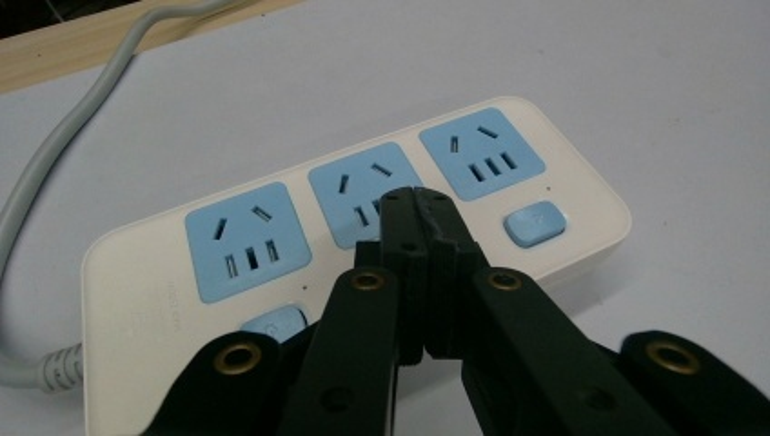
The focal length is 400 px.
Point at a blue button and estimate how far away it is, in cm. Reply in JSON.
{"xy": [536, 222], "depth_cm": 12.1}
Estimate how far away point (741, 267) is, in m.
0.142
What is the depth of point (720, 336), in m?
0.130
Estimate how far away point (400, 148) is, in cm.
13.9
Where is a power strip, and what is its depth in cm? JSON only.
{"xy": [226, 266], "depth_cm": 11.7}
